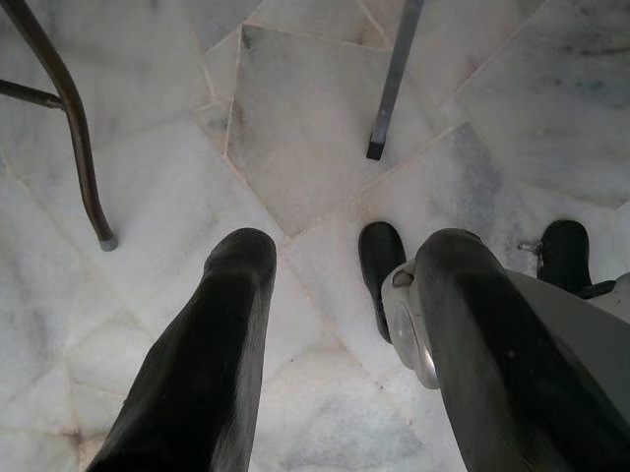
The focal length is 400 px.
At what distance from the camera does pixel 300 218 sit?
617 millimetres

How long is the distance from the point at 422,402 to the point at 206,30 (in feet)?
2.21

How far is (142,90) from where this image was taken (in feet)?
2.00

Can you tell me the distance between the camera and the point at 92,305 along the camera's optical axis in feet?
2.10

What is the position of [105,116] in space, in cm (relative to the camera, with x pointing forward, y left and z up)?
(61.5, 33.4, 19.6)

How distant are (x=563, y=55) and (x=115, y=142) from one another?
703mm

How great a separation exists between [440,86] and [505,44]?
115 mm

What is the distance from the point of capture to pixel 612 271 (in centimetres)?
60.7

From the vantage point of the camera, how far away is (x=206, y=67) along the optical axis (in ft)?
1.99

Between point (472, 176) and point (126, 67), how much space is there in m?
0.56

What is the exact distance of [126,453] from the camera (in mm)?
67

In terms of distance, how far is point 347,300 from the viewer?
24.50 inches

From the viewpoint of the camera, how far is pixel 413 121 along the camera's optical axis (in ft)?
1.97

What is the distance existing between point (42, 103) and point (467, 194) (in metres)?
0.59

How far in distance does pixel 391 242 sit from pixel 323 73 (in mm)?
279

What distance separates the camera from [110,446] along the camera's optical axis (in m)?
0.07

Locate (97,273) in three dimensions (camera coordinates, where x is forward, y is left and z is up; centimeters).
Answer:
(63.6, 35.6, -5.4)

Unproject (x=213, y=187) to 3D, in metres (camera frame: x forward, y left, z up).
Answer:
(0.619, 0.163, 0.083)
